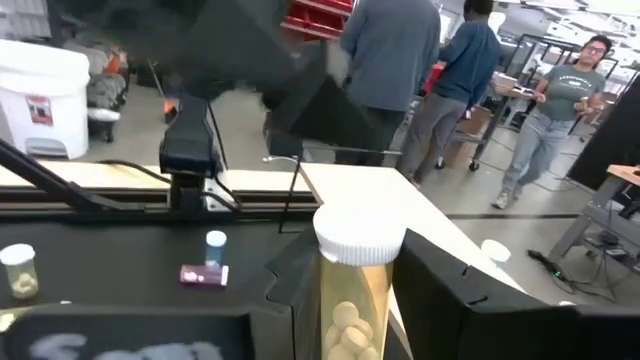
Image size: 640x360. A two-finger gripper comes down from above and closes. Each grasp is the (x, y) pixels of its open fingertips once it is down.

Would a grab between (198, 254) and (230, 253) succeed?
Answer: Yes

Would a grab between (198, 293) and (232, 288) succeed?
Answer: No

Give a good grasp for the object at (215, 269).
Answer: [[196, 250], [225, 262]]

